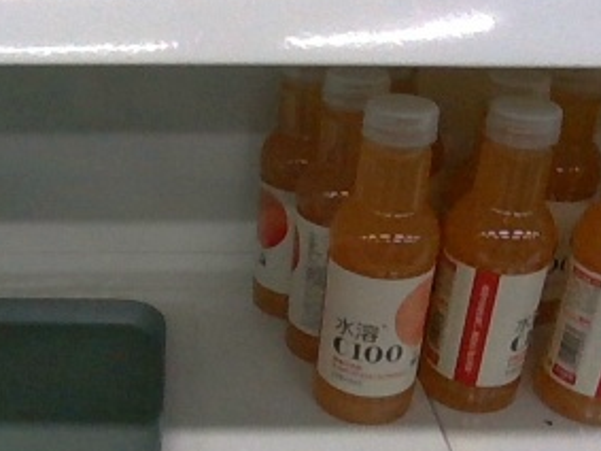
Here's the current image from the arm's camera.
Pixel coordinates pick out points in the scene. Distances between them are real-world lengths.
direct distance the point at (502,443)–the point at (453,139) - 18.7 centimetres
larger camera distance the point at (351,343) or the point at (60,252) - The point at (60,252)
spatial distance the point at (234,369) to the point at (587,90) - 28.3 centimetres
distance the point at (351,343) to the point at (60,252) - 26.7 centimetres
